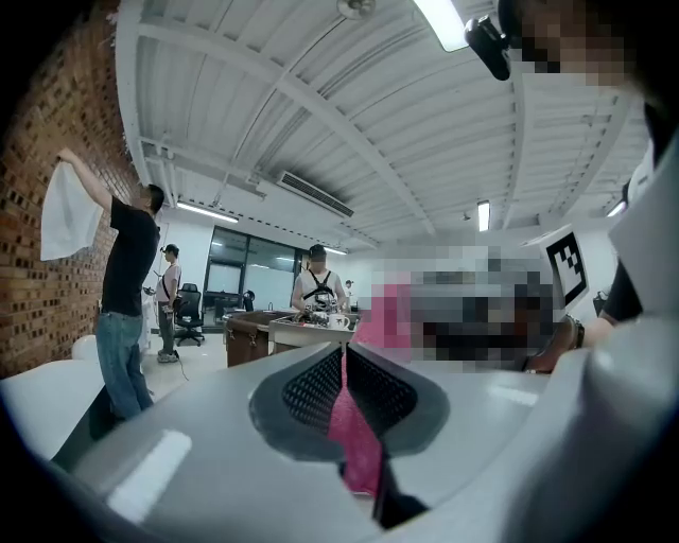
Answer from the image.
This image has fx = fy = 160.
In this picture, how far from the camera is point (392, 395)? Answer: 6.6 cm
